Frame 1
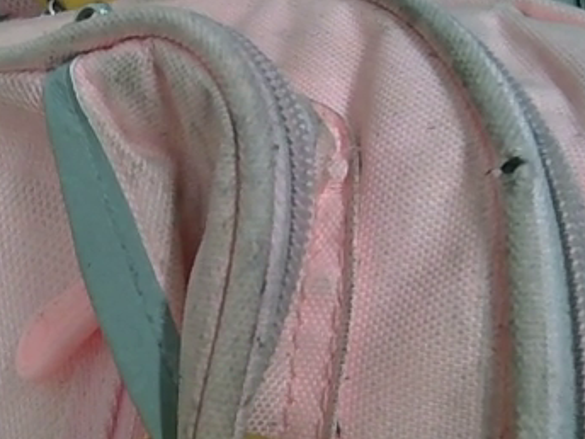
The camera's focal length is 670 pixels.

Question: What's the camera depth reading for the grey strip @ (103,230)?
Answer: About 99 millimeters

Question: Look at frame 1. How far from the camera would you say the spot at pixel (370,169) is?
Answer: About 117 millimeters

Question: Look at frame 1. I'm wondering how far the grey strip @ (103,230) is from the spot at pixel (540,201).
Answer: About 65 millimeters

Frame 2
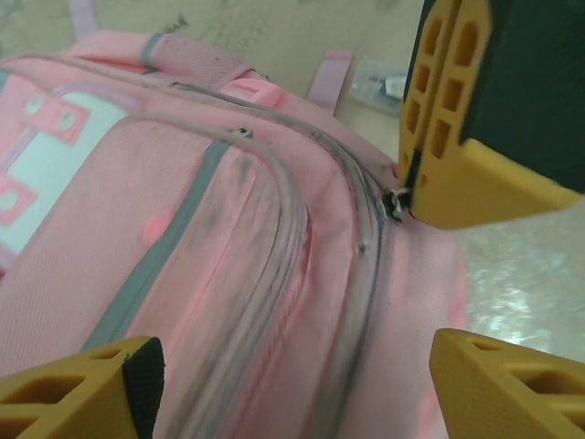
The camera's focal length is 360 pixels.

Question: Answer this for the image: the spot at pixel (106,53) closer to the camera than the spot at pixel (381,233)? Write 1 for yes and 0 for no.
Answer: 0

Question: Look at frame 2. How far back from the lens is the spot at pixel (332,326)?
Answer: About 123 millimeters

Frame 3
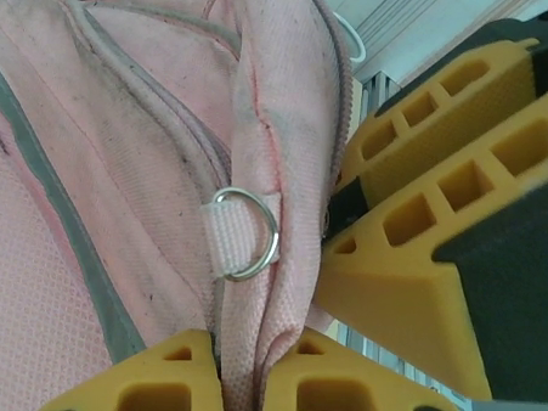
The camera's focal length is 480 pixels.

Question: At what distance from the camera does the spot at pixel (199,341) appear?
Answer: About 85 millimeters

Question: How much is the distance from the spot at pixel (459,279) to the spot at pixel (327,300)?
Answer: About 36 millimeters

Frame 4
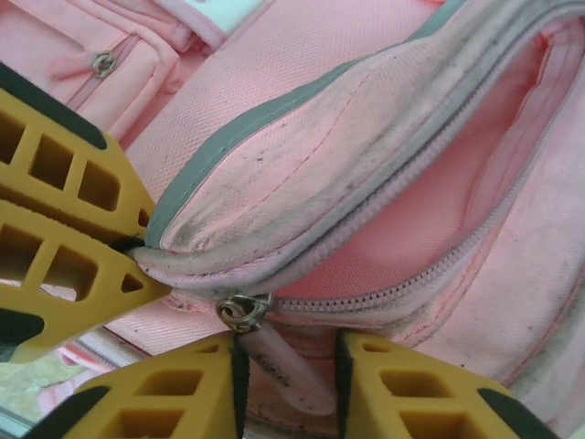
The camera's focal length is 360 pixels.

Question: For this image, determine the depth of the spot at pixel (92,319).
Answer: About 79 millimeters

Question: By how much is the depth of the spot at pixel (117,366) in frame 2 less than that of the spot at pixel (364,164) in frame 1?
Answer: 44 millimeters

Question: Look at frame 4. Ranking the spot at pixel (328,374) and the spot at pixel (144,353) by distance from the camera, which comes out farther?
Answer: The spot at pixel (144,353)

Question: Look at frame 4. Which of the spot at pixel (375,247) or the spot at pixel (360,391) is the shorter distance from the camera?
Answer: The spot at pixel (360,391)

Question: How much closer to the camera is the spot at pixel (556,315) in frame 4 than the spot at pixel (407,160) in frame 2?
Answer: 26 millimeters

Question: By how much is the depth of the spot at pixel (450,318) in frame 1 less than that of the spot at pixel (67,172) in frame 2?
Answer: 106 millimeters

